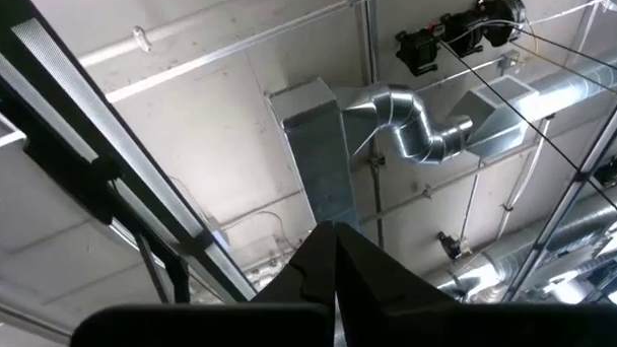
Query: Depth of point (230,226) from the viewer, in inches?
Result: The camera is 119.4 in from point (230,226).
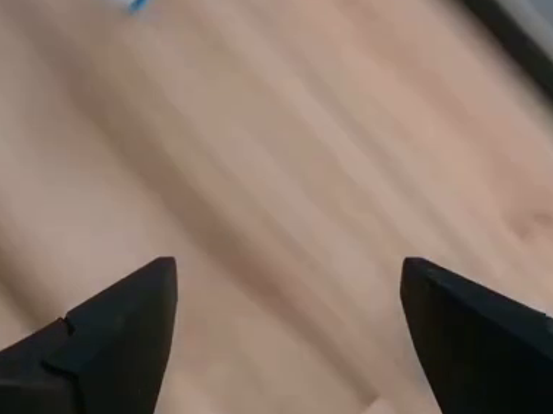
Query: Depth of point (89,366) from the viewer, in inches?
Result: The camera is 2.4 in from point (89,366).
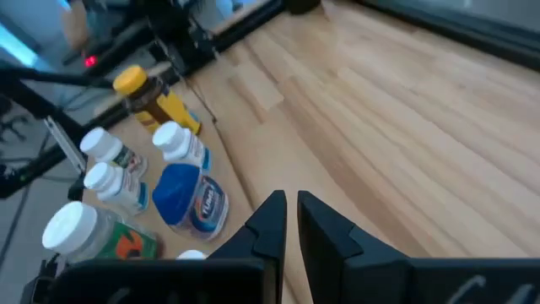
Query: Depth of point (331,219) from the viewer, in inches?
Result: The camera is 3.2 in from point (331,219).
